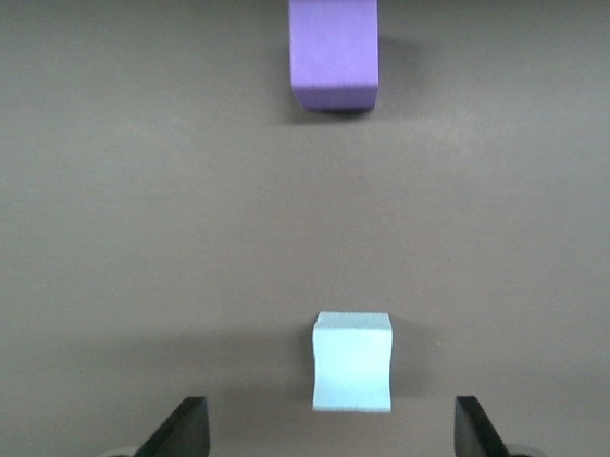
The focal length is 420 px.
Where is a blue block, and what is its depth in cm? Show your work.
Position in the image: (351, 360)
Edges: (313, 362), (390, 362)
Size in pixels = 390 - 313 = 77 px
Actual size ≈ 5.6 cm
Distance = focal length × actual size / size in pixels = 420 × 5.6 / 77 = 30.5 cm
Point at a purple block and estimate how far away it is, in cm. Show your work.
Position in the image: (335, 54)
Edges: (289, 55), (377, 55)
Size in pixels = 377 - 289 = 88 px
Actual size ≈ 6.2 cm
Distance = focal length × actual size / size in pixels = 420 × 6.2 / 88 = 29.6 cm
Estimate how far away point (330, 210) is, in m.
0.358
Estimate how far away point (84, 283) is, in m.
0.367
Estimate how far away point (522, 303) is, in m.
0.362
